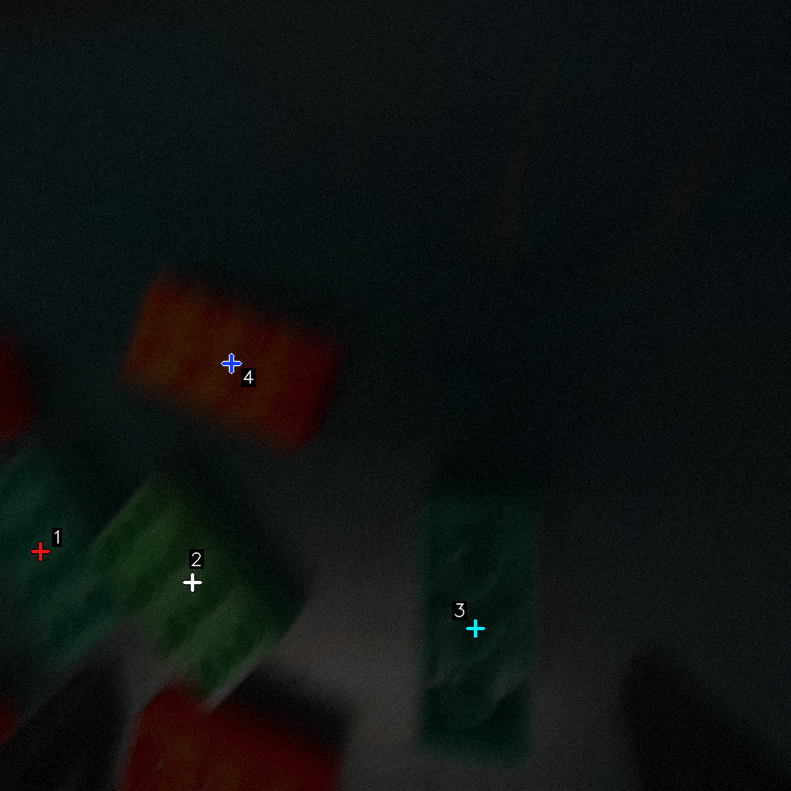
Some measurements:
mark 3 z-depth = 153 mm
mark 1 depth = 183 mm
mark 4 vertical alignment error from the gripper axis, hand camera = 18 mm up
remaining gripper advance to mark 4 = 89 mm
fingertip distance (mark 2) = 91 mm
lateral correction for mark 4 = Left
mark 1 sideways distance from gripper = 102 mm to the left
